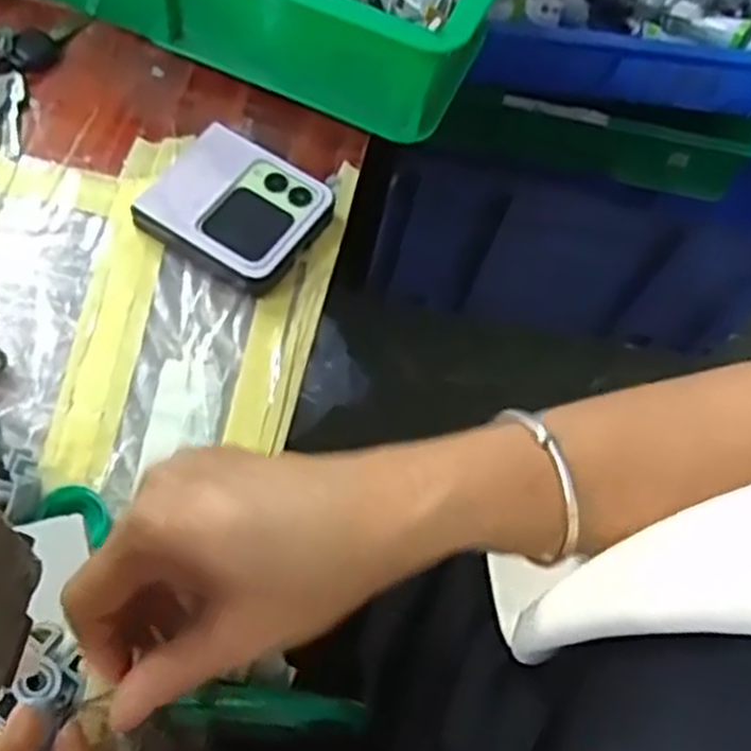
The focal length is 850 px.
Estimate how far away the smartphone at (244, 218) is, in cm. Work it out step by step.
Edges: (166, 168), (304, 248)
Physical size across the view ≈ 8.7 cm
Size in the image = √((304 - 166)² + (248 - 168)²) = 160 px
Depth = focal length × physical size / size in the image = 850 × 8.7 / 160 = 46.2 cm
